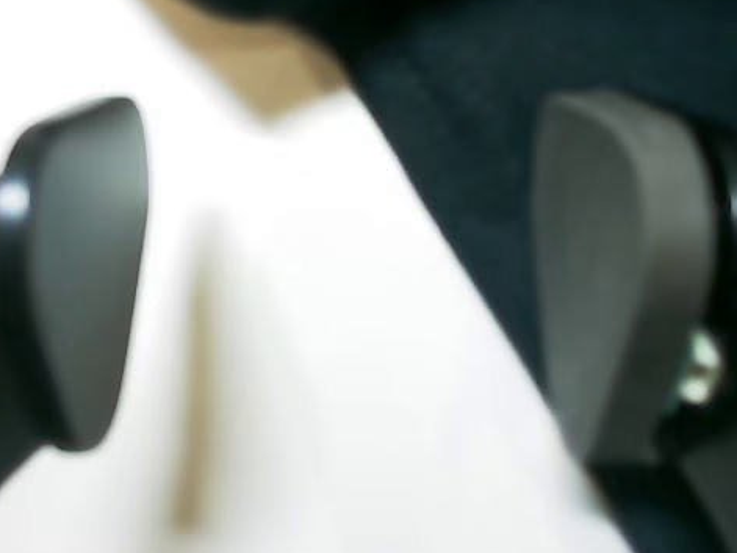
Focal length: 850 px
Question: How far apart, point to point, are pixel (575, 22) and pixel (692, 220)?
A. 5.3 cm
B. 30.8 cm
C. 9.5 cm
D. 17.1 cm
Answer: A

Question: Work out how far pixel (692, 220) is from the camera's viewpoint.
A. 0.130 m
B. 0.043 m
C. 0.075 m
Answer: C

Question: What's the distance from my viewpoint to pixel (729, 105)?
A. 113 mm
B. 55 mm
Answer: A

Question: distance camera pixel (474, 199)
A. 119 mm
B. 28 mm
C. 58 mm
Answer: A

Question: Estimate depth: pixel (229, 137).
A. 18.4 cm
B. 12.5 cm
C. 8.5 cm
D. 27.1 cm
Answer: B

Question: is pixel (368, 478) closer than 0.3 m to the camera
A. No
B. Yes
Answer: B

